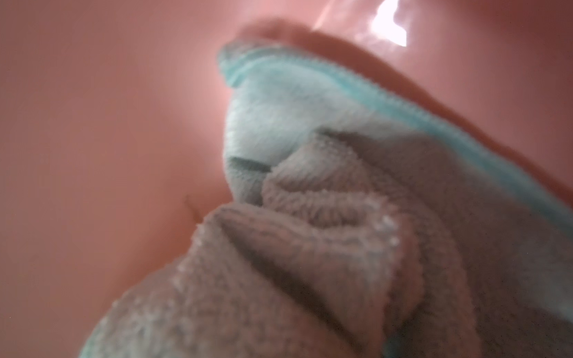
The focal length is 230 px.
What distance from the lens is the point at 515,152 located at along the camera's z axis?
0.078 meters

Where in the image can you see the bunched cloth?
[307, 263]

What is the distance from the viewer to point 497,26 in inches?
3.05

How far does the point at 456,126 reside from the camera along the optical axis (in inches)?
3.13

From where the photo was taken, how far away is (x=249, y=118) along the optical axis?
0.276ft

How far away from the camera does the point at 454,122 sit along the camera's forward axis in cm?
8.0

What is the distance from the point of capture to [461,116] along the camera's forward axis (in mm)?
79

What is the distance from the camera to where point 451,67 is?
0.079 meters
